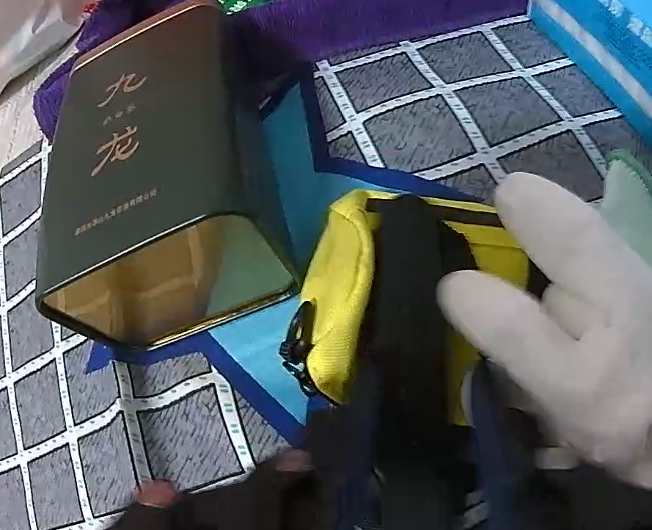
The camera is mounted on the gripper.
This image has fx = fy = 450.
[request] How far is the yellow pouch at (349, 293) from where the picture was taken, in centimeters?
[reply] 12.5cm
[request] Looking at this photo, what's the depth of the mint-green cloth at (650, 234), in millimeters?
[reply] 113mm
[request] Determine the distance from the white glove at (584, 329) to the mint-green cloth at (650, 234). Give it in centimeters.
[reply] 5.4cm
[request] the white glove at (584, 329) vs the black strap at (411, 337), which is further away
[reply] The black strap
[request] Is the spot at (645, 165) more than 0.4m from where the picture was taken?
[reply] No
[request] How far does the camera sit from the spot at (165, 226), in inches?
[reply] 4.5in
